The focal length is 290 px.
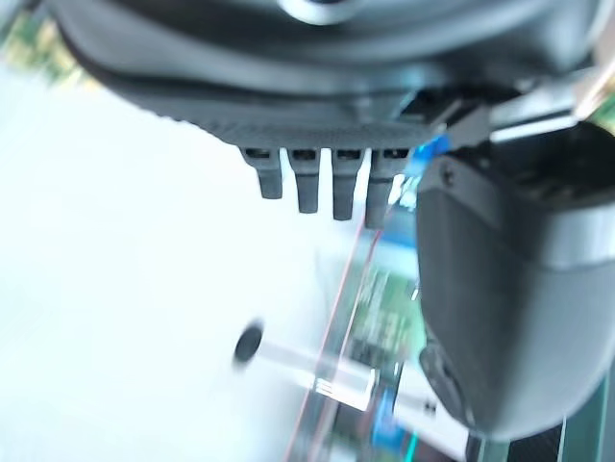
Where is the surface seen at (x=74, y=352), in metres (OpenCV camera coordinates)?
(-0.624, 0.281, 0.735)

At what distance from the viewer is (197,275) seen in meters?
1.065

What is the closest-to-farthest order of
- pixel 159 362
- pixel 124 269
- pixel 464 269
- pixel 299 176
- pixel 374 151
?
pixel 464 269 → pixel 374 151 → pixel 299 176 → pixel 124 269 → pixel 159 362

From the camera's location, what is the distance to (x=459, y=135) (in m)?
0.062

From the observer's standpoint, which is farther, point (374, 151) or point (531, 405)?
point (374, 151)

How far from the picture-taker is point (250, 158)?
109mm

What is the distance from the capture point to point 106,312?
78.3 centimetres

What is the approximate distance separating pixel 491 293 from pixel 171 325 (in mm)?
1142

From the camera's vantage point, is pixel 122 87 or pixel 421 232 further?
pixel 421 232

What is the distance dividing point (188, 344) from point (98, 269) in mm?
513

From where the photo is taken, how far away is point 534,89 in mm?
52

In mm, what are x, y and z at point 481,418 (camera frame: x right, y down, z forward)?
(43, 47, 78)

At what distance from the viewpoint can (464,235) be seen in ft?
0.212

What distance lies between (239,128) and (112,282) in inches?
35.52

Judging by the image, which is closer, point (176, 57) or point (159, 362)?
point (176, 57)

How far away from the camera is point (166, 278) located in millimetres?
940

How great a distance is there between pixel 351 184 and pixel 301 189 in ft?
0.080

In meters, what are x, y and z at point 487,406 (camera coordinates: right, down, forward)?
(0.042, 0.042, 0.074)

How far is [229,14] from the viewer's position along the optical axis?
4.5 centimetres

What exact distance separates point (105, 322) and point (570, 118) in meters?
1.001

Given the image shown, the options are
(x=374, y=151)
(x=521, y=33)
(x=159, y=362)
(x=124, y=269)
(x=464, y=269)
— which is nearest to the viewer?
(x=521, y=33)

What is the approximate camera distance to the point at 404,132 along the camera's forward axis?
66 millimetres
